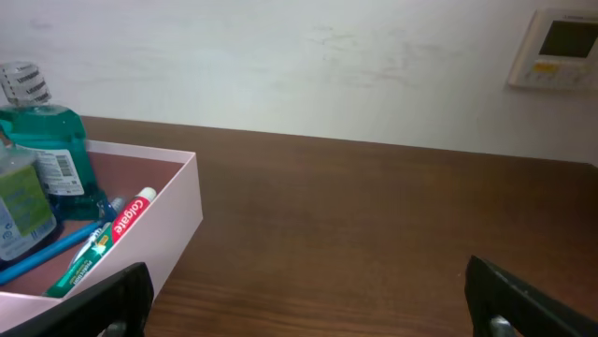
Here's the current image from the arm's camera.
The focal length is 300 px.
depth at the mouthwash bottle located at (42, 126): 29 cm
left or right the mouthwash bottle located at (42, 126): Left
